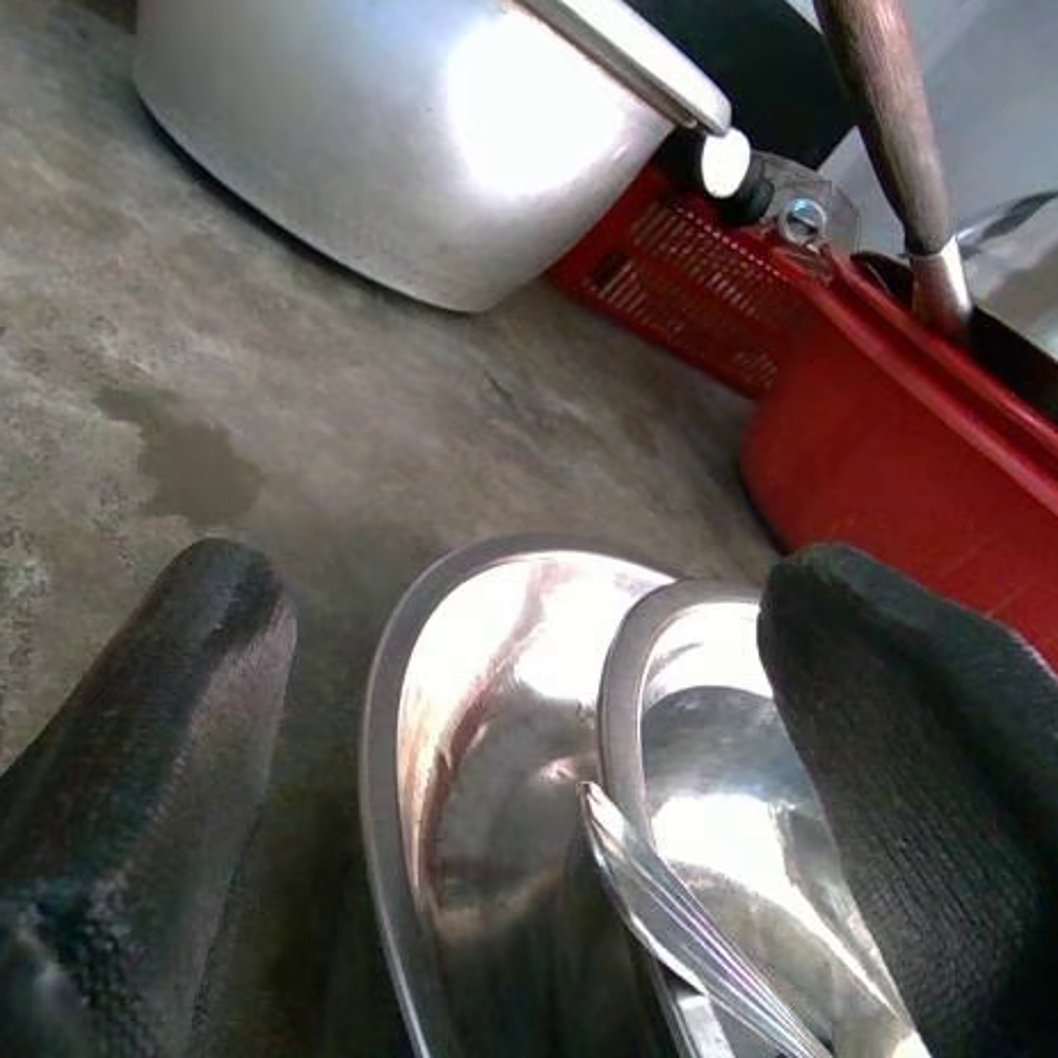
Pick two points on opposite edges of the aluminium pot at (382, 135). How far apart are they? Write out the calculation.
Physical size ≈ 17.3 cm
Edge pixels: (172, 135), (666, 135)
Size in the image = 666 − 172 = 494 px
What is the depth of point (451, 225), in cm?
31.9
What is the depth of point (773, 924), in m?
0.159
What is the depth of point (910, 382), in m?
0.329
